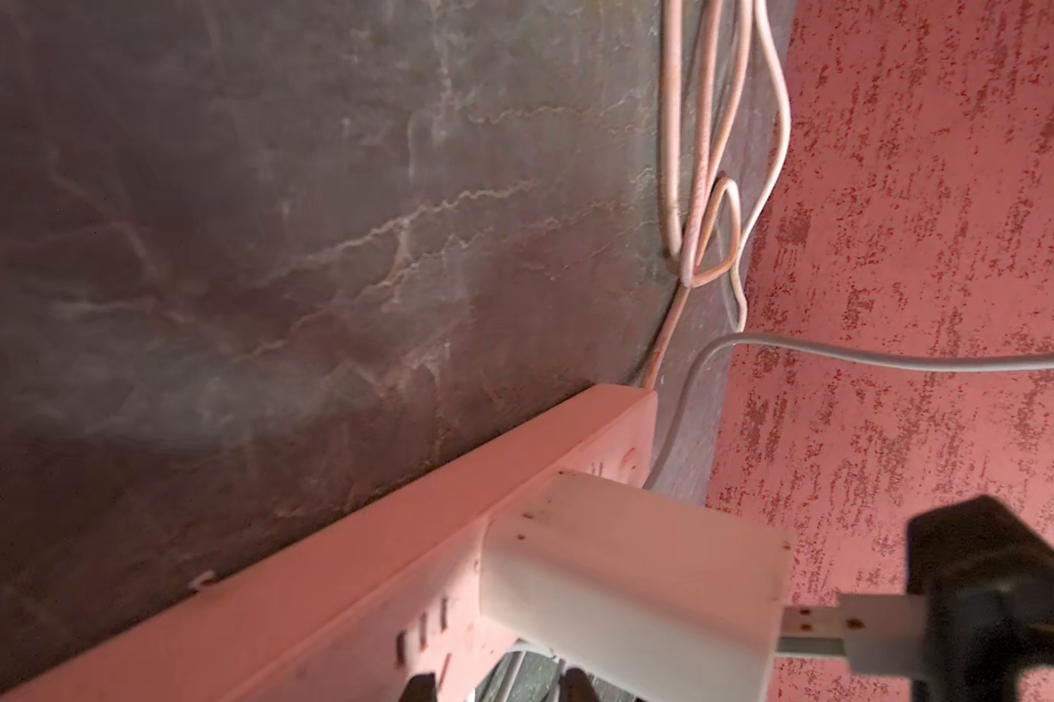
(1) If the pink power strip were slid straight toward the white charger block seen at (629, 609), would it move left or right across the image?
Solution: right
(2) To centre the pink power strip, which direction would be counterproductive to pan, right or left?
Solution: right
